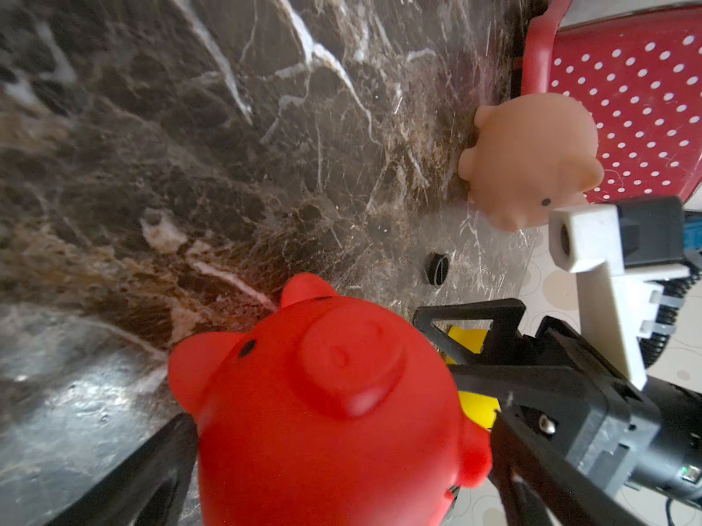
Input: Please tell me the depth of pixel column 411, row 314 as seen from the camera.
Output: approx. 29.4 cm
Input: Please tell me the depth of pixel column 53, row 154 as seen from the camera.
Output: approx. 8.1 cm
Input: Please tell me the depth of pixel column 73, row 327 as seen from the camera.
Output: approx. 9.3 cm
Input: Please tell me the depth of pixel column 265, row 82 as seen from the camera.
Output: approx. 12.5 cm
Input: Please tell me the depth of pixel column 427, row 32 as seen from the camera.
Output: approx. 20.8 cm
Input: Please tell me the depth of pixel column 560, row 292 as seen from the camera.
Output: approx. 78.9 cm
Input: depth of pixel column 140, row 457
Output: approx. 7.2 cm
